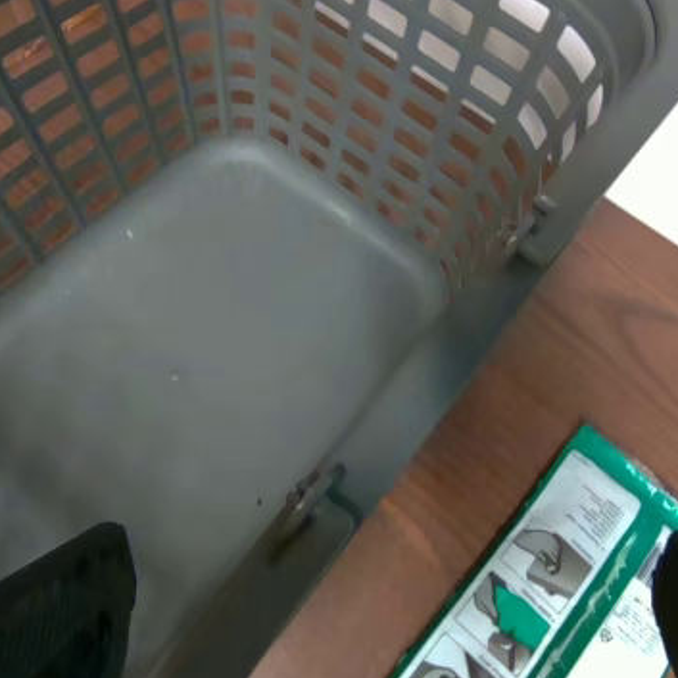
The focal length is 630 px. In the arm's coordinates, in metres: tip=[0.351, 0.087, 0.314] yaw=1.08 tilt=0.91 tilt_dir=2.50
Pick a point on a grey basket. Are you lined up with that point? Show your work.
Grey basket: pixel (229, 358)
Spot straight below the gripper: (299, 619)
Offset right in the picture ≈ -0.060 m
Offset up in the picture ≈ 0.168 m
Picture right, in the arm's axes = (cos(yaw), sin(yaw)) = (cos(1.08), sin(1.08)) = (0.471, 0.882)
Picture up, in the arm's axes = (-sin(yaw), cos(yaw)) = (-0.882, 0.471)
Move = offset right · picture right + offset up · picture up = -0.060 · (0.471, 0.882) + 0.168 · (-0.882, 0.471) = (-0.176, 0.026) m
New position = tip + move = (0.351, 0.087) + (-0.176, 0.026) = (0.175, 0.113) m
Distance to move = √((-0.176)² + 0.026²) = 0.178 m
Lined up (within 0.02 m)? 0.178 ≥ 0.02, so no
